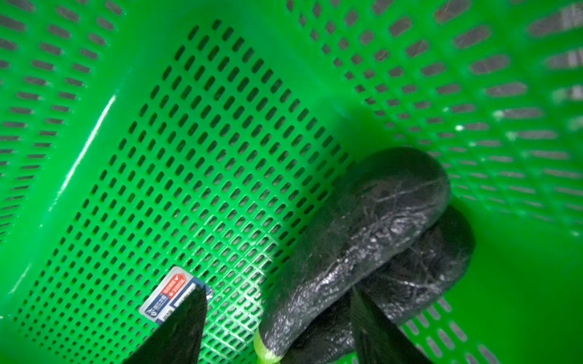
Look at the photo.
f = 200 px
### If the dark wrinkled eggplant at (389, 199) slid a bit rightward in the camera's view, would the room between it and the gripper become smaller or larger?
Larger.

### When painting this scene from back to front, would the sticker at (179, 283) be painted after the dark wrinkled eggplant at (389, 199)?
No.

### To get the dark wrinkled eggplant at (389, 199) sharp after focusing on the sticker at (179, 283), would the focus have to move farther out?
No.

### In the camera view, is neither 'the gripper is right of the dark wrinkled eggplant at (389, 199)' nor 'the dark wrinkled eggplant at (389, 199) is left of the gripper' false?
No.

